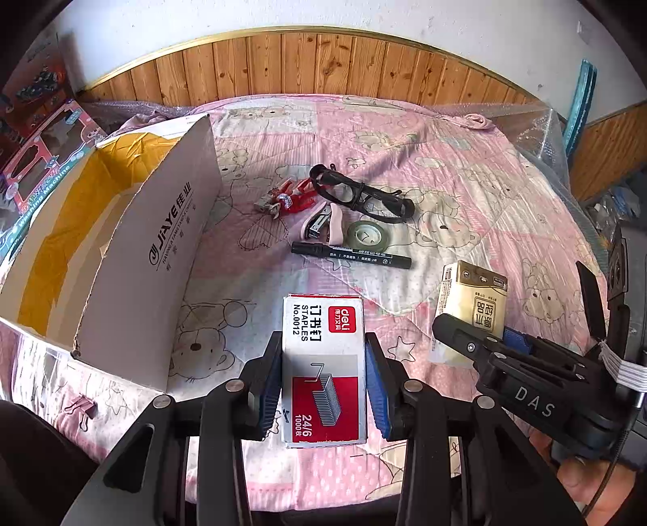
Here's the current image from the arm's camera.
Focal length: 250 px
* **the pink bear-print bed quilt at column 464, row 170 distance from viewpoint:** 422 mm.
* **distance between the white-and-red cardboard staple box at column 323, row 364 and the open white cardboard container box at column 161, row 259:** 180 mm.
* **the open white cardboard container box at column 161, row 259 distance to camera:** 192 mm.
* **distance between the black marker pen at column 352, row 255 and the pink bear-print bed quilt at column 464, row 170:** 361 mm.
